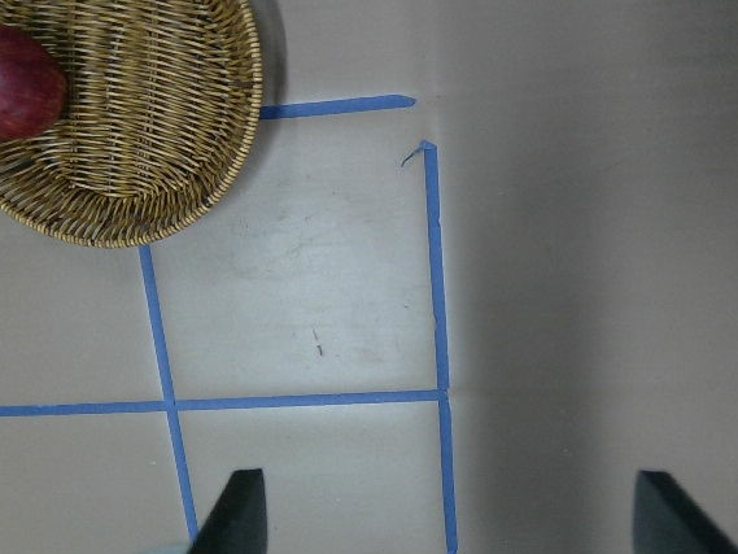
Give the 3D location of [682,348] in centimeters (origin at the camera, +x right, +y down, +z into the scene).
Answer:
(25.0, 5.7, 47.0)

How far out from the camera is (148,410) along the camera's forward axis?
541mm

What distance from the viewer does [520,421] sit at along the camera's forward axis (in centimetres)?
50.0

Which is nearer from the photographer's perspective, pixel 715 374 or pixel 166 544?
pixel 715 374

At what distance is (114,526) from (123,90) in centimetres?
39.4

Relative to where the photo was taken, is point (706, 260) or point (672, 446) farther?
point (672, 446)

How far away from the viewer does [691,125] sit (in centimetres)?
43.0

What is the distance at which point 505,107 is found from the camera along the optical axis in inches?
17.49

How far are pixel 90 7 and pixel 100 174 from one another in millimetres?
122

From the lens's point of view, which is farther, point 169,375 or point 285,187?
point 169,375

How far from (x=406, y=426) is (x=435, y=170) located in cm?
21.6

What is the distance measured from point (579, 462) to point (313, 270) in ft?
0.906

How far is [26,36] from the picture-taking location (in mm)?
436

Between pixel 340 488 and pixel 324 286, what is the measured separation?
18.5 centimetres

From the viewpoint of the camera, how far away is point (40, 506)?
0.577 meters

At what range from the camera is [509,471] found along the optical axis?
51.2 cm

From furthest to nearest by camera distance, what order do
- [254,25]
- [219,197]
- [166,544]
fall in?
[166,544] > [219,197] > [254,25]

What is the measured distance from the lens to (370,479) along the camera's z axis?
0.530m

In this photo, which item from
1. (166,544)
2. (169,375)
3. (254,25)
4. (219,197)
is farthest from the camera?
(166,544)

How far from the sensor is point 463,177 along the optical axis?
0.460 m

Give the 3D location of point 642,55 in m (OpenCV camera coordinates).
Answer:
(0.194, -0.158, 0.424)

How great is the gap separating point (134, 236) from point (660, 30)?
0.409 meters

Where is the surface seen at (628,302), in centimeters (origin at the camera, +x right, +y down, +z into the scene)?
(20.4, 2.0, 46.7)
